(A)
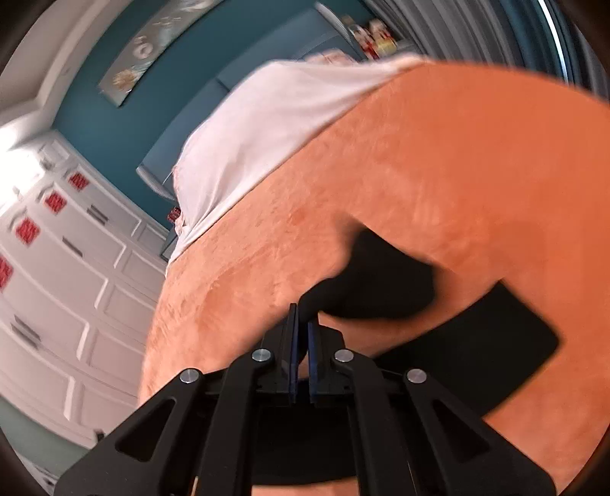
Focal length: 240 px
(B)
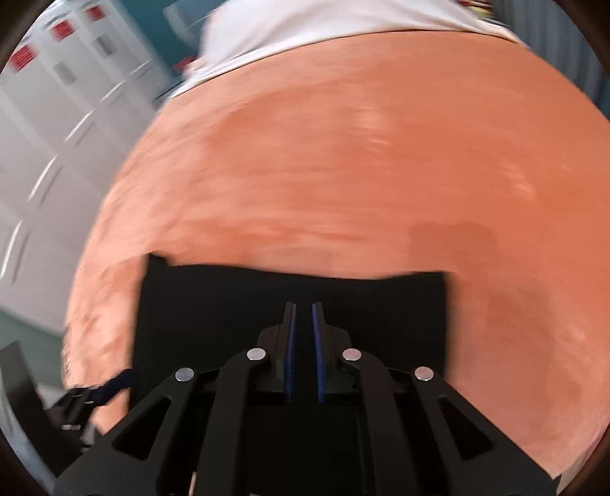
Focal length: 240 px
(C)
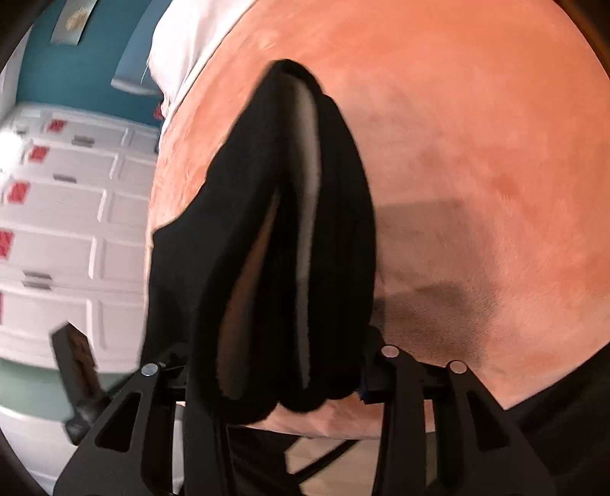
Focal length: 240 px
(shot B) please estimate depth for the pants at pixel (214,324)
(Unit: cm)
Estimated at 18.4 cm.

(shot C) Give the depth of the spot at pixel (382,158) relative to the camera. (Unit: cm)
Close to 11.3 cm.

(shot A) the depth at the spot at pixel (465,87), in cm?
The depth is 41.6 cm.

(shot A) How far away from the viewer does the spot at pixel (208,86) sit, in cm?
It's 124.6 cm away.

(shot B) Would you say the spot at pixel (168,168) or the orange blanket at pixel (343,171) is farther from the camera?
The spot at pixel (168,168) is more distant.

